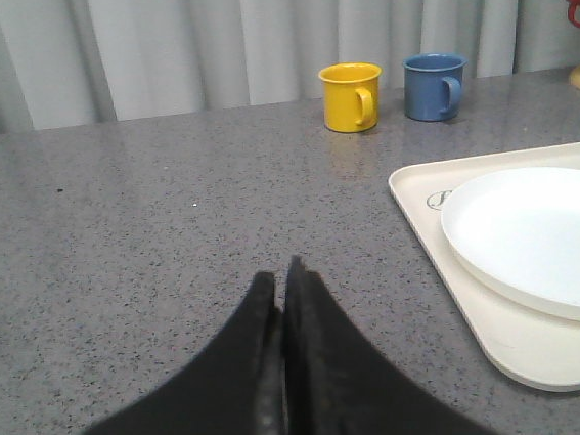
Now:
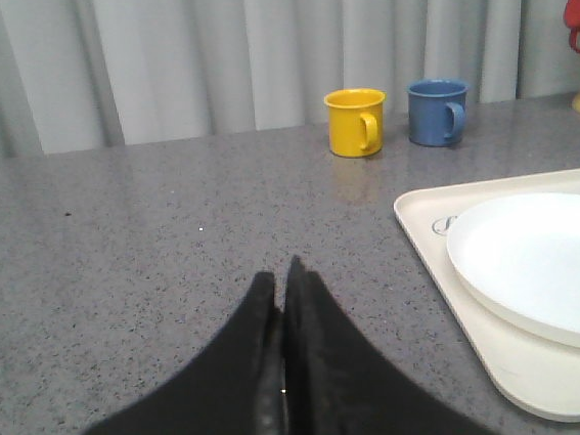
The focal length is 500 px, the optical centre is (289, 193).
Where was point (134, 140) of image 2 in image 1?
[126, 116]
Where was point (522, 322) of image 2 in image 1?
[514, 295]
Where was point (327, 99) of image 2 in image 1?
[322, 74]
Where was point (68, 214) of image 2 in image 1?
[60, 190]
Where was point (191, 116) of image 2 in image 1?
[185, 91]
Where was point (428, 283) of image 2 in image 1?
[421, 256]
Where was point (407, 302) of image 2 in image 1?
[401, 275]
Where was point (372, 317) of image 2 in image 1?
[366, 291]
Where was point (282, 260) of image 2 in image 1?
[277, 235]
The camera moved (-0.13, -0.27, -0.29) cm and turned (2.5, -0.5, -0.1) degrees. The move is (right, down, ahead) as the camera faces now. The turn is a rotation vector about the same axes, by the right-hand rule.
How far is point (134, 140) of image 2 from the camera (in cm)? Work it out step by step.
Match in image 1: (126, 116)
Lens distortion: small
Corrected for the turn = (126, 116) rotated by (-2.5, 0.5, 0.1) degrees = (132, 138)
Parallax in x = 132 − 134 = -2 px, too small to triangulate
Depth ≈ 75.1 cm
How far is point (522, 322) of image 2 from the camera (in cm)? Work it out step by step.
Match in image 1: (514, 295)
Lens distortion: small
Corrected for the turn = (514, 295) rotated by (-2.5, 0.5, 0.1) degrees = (521, 319)
Parallax in y = 319 − 322 = -3 px, too small to triangulate
Depth ≈ 32.5 cm
